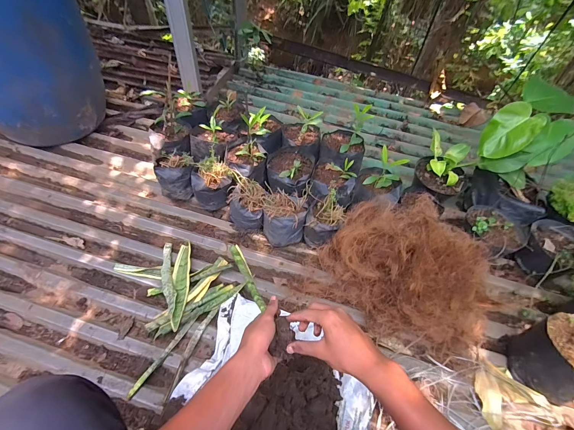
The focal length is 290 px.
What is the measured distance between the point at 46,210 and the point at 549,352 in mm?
1411

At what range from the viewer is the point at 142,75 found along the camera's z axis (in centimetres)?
149.7

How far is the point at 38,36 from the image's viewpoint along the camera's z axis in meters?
0.88

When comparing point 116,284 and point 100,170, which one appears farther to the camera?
point 100,170

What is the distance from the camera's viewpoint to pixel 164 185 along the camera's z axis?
0.93m

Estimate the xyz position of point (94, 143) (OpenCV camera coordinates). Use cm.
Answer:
(-76.7, -28.6, 114.4)

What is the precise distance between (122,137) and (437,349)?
131.4 cm

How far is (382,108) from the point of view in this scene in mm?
1425

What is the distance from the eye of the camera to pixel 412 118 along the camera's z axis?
1.37 metres

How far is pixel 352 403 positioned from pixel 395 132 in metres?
1.10

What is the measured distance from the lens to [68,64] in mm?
967

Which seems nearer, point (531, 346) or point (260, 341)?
point (260, 341)

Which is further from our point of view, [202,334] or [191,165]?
[191,165]

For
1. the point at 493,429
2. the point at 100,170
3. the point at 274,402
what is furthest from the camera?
the point at 100,170

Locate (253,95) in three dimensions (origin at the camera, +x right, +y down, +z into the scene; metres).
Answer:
(-0.162, -0.577, 1.392)

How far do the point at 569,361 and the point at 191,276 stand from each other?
87.8cm

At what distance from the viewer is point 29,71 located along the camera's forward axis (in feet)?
3.03

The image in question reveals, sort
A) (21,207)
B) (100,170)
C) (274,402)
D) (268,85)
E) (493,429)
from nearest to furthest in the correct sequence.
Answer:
(274,402)
(493,429)
(21,207)
(100,170)
(268,85)

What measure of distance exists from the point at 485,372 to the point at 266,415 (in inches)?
21.22

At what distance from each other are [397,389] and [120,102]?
1513mm

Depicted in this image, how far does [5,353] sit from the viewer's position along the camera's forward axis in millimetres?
673

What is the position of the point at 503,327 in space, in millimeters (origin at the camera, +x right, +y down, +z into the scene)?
(589, 306, 783)

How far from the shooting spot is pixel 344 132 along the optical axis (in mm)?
1055
